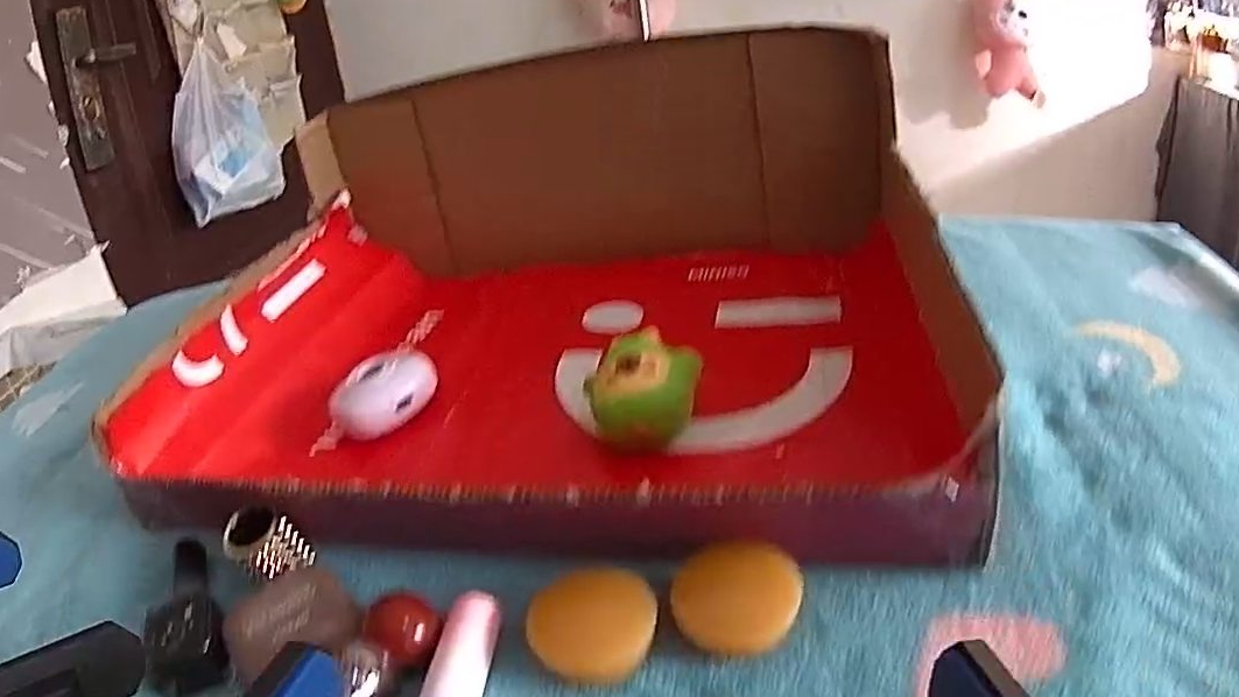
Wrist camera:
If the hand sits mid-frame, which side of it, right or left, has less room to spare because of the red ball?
Left.
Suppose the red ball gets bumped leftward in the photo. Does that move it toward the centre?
No.
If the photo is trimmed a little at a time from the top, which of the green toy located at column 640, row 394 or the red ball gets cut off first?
The green toy.
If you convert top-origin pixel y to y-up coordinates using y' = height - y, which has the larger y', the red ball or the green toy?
The green toy.
